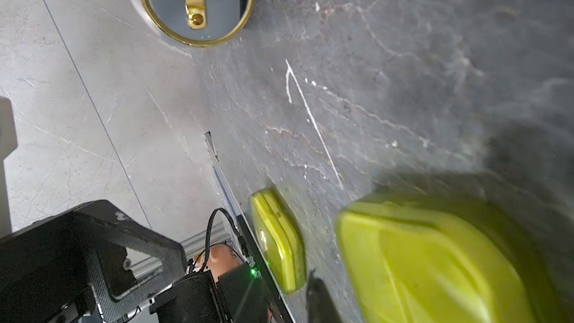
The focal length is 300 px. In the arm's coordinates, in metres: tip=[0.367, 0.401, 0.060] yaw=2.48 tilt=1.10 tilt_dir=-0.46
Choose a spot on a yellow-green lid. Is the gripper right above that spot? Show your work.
Yellow-green lid: at (280, 242)
Spot straight below the gripper: (365, 250)
Gap right in the picture ~ -0.087 m
Gap up in the picture ~ -0.123 m, ignoring height (the point only appears above the landing spot because of the viewpoint)
Picture right, in the arm's axes = (cos(yaw), sin(yaw)) = (cos(2.48), sin(2.48)) = (-0.789, 0.614)
Picture up, in the arm's axes = (-sin(yaw), cos(yaw)) = (-0.614, -0.789)
Move = gap right * picture right + gap up * picture up = -0.087 * (-0.789, 0.614) + (-0.123) * (-0.614, -0.789) = (0.144, 0.044) m
Goal = tip + move = (0.367, 0.401) + (0.144, 0.044) = (0.511, 0.445) m
Length of the move = sqrt(0.144**2 + 0.044**2) = 0.151 m
Lined up (within 0.02 m)? 0.151 >= 0.02, so no
